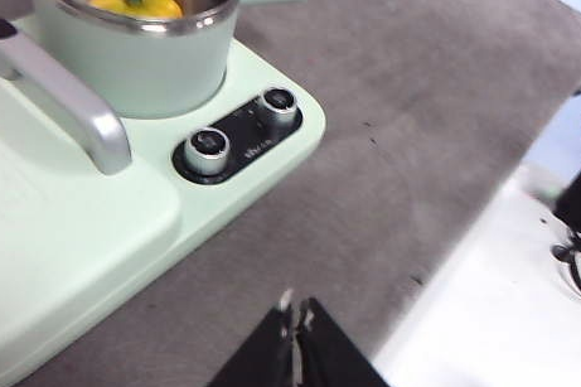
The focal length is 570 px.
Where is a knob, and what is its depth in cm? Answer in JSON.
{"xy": [207, 145], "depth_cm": 42.7}
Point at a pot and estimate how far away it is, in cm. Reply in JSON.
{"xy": [156, 67], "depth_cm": 41.6}
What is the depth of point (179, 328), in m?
0.408
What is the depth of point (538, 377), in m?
0.445
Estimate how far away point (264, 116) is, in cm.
47.5
